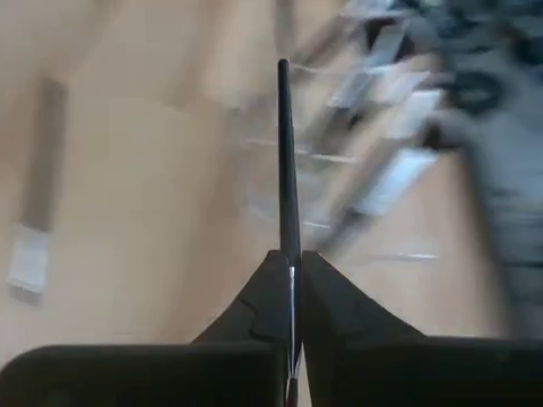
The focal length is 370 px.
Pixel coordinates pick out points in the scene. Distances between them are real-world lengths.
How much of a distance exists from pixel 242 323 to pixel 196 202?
176 mm

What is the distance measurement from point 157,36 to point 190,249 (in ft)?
0.608

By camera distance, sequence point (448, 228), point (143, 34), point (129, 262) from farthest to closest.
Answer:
point (448, 228), point (143, 34), point (129, 262)

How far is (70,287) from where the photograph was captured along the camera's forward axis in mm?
177

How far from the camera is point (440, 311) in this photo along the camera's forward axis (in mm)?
279

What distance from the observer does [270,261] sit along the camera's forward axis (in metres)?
0.096

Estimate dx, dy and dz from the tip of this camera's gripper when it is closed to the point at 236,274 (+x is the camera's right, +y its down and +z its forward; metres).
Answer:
(-0.027, 0.024, 0.112)

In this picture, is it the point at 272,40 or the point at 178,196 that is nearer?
the point at 178,196

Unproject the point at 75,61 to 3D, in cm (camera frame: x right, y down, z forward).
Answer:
(-13.6, -9.8, 24.6)

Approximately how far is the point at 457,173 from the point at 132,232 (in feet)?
1.081

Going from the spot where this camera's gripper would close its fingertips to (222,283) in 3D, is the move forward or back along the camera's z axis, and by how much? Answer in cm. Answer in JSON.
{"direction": "forward", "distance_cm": 10.5}

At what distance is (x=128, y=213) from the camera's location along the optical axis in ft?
0.688

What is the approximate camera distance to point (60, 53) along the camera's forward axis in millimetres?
244

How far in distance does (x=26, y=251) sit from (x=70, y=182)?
0.046 metres

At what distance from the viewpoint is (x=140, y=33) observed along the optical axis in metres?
0.287

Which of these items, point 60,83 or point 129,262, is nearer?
point 129,262

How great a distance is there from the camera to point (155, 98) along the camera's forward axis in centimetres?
26.1

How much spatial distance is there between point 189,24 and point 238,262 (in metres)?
0.221

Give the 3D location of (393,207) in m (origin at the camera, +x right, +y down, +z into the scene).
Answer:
(0.103, 0.004, 0.315)

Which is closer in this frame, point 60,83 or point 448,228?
point 60,83

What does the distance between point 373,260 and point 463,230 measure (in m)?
0.121

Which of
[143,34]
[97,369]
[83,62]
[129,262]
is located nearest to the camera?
[97,369]

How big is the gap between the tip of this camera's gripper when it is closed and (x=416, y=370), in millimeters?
69

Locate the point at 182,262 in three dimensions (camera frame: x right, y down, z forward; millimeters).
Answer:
(-52, 34, 210)

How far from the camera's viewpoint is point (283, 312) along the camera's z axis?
2.73 inches

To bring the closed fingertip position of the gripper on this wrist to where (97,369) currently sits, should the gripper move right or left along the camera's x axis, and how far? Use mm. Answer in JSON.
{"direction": "left", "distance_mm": 22}

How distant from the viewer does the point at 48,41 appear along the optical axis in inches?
9.62
